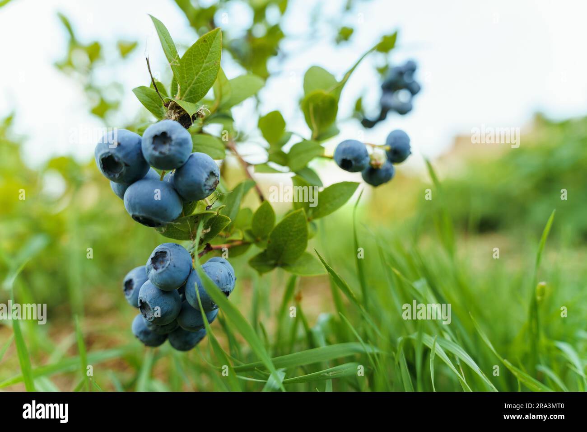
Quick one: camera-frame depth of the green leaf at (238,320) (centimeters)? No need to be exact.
Approx. 14 cm
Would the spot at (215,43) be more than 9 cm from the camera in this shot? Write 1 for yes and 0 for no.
1
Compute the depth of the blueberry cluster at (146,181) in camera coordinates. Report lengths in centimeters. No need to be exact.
Approx. 13 cm
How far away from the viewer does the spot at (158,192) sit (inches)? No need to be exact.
Approx. 5 in
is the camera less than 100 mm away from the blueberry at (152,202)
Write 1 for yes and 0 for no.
0
